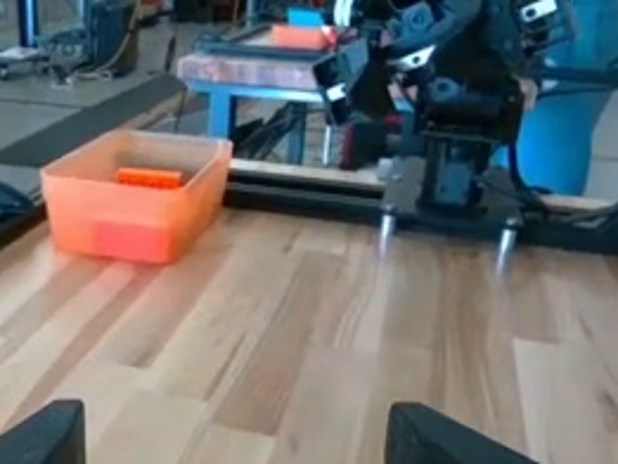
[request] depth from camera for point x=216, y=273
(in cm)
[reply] about 61.7 centimetres
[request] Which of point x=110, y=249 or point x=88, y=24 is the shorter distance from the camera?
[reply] point x=110, y=249
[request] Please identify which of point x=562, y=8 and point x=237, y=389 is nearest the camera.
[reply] point x=237, y=389
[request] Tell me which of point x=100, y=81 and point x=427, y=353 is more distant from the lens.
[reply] point x=100, y=81
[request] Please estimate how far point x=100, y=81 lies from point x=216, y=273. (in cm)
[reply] about 562.5 centimetres
